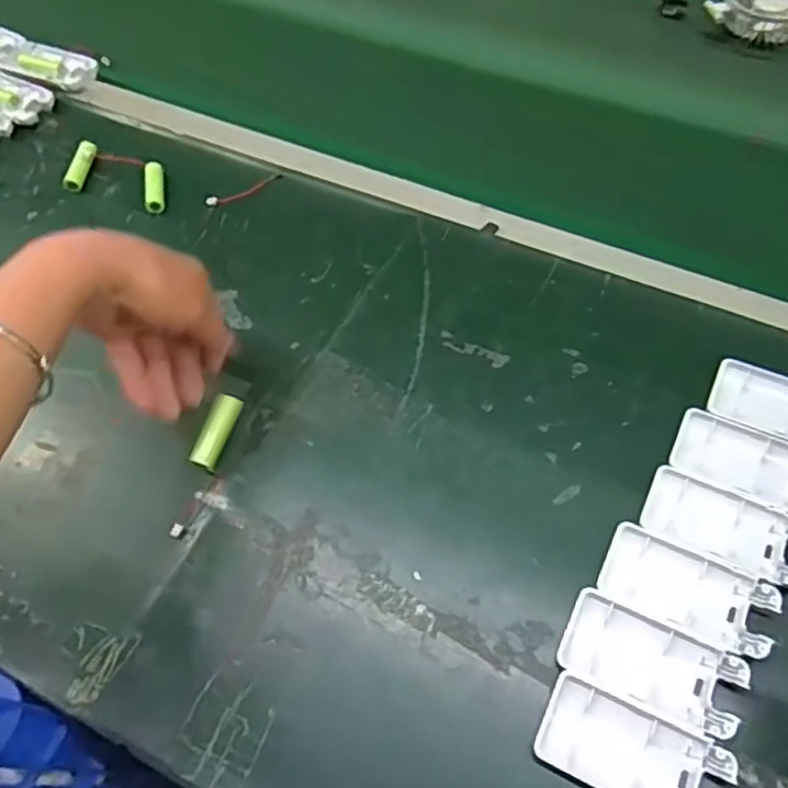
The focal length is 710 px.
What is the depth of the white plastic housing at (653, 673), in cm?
37.7
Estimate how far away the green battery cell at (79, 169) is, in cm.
61.2
